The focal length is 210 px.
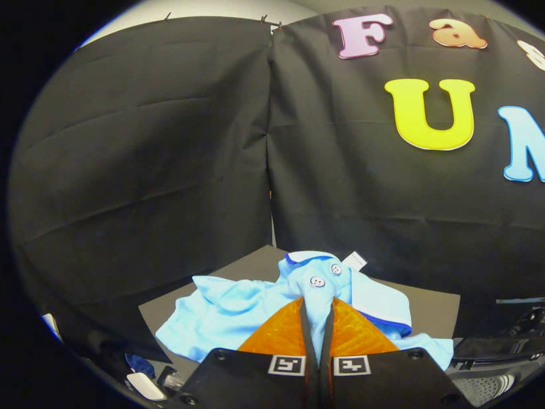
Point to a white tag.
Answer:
[357, 260]

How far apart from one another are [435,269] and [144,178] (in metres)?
1.097

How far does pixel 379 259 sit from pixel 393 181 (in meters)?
0.362

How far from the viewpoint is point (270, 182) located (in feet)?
2.744

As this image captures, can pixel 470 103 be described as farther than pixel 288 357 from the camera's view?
Yes

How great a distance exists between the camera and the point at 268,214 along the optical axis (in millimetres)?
838

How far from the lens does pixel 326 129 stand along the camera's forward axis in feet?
2.379

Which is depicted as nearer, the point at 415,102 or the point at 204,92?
the point at 415,102

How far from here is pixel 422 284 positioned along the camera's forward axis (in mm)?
641

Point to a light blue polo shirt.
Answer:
[224,313]

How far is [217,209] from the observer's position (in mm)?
745

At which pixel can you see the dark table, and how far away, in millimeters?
[431, 309], 176 millimeters

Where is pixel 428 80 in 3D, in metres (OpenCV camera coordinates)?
(0.497, -0.521, 0.473)

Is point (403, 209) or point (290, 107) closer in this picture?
point (403, 209)

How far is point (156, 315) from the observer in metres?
0.229

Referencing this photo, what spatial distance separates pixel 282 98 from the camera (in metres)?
0.760

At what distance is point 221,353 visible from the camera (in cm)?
6.4

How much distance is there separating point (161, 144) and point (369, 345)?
758 millimetres

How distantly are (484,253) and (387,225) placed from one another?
0.406m

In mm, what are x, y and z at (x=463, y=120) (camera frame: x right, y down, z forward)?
(588, -337, 432)
